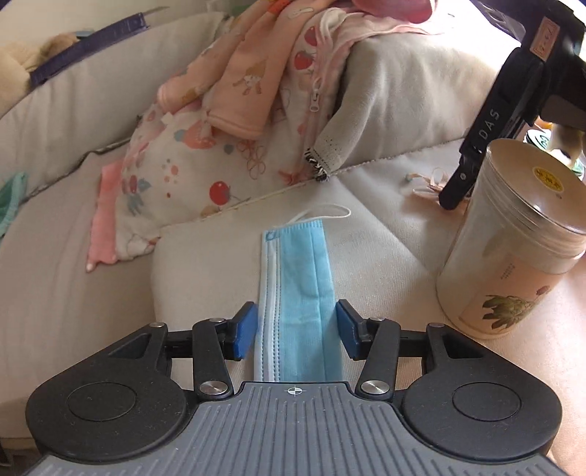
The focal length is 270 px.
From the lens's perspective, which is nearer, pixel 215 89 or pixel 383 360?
pixel 383 360

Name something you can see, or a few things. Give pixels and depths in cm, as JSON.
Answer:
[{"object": "blue surgical mask", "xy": [299, 293], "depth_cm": 16.3}, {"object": "lidded canister", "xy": [513, 238], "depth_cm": 8.8}]

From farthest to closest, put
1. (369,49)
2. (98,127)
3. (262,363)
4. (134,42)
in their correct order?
(98,127) → (134,42) → (369,49) → (262,363)

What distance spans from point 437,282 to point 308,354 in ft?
0.33

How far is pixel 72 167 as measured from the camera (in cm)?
53.9

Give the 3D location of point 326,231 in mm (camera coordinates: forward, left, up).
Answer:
(212, -25, 8)

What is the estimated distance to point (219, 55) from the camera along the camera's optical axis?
310mm

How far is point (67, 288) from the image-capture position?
0.932 feet

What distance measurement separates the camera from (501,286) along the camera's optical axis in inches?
4.11

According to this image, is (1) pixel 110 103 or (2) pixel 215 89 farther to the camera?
(1) pixel 110 103

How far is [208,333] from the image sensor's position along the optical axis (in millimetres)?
87

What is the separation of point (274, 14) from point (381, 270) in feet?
0.99

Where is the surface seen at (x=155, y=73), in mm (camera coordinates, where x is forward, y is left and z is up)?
(543, 358, 436)

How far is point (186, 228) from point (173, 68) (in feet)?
1.93

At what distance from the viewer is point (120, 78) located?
1.660ft

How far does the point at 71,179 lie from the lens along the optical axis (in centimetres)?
48.5

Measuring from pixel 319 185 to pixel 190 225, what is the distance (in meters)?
0.12

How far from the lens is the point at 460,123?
275mm
